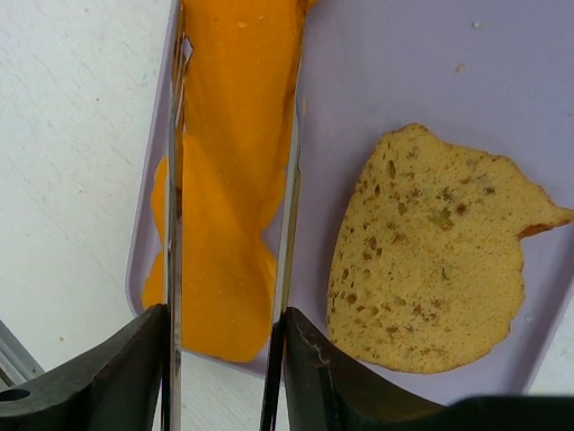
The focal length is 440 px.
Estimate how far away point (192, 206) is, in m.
0.218
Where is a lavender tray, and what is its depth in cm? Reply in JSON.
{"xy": [496, 72], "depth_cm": 19.7}
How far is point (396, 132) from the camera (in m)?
0.192
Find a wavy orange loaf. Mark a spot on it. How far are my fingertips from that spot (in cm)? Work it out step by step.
Where the fingertips would meet: pixel (224, 317), depth ≈ 14.9 cm
Wavy orange loaf: pixel (246, 38), depth ≈ 19.9 cm
Forward = object depth - fingertip depth = 19.9 - 14.9 = 5.0 cm
Right of the fingertips ≈ 0.8 cm
Down from the fingertips ≈ -12.2 cm
Distance = √(forward² + right² + down²) = √(5.0² + 0.8² + (-12.2)²) = 13.2 cm
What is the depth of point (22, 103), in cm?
27.2
